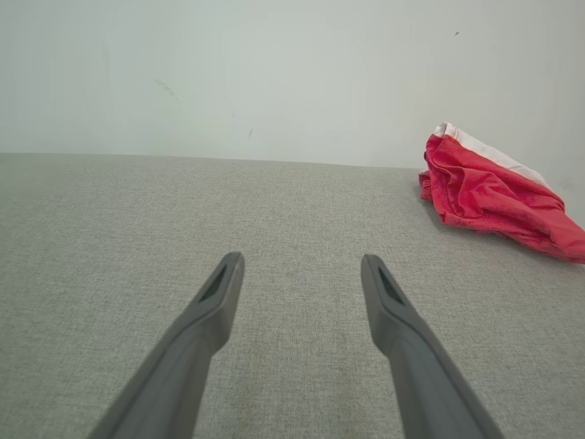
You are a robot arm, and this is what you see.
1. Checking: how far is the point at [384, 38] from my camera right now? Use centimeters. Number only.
53.6
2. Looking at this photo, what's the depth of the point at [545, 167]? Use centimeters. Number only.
64.3
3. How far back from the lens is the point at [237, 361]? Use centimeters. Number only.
18.3
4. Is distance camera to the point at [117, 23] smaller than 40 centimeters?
no
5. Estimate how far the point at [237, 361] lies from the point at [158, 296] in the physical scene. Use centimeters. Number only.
8.1
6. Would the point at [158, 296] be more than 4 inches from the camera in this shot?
yes
